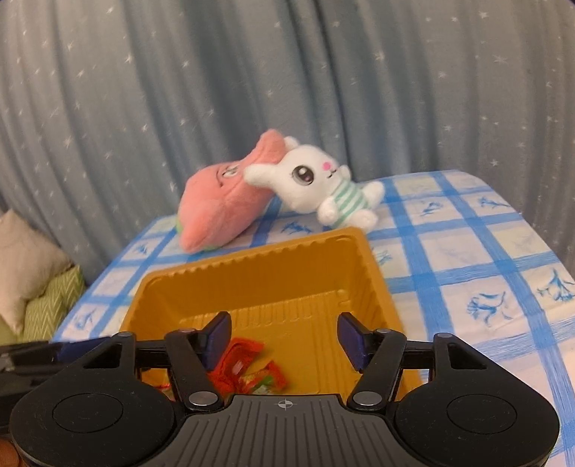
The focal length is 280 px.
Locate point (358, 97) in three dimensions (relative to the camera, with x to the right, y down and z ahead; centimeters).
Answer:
(14.9, -28.8, 52.6)

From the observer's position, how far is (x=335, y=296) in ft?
1.002

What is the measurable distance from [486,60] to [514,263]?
0.486 m

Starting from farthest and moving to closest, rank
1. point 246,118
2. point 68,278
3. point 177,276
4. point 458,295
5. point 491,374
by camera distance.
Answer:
point 68,278, point 246,118, point 177,276, point 458,295, point 491,374

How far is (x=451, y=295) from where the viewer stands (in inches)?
10.47

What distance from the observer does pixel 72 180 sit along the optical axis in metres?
0.694

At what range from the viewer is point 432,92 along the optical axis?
1.676ft

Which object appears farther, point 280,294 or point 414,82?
point 414,82

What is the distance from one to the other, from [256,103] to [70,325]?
25.16 inches

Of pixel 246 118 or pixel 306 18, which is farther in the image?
pixel 246 118

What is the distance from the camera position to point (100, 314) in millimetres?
387

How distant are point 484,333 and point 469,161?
20.50 inches

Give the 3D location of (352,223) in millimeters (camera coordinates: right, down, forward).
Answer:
(85, -14, 362)

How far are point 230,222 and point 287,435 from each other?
39.6 centimetres

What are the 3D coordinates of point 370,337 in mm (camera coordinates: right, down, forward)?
(30, 37, 94)

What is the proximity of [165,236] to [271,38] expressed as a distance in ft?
1.562

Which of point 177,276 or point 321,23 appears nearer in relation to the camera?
point 177,276

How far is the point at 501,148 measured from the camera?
517mm

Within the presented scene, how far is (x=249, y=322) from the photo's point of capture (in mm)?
307

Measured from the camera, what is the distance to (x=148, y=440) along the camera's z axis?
37 millimetres

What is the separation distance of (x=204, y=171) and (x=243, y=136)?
0.893 ft

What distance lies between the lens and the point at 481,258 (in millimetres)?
295

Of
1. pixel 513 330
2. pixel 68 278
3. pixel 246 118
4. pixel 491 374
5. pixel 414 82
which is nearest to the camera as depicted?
pixel 491 374
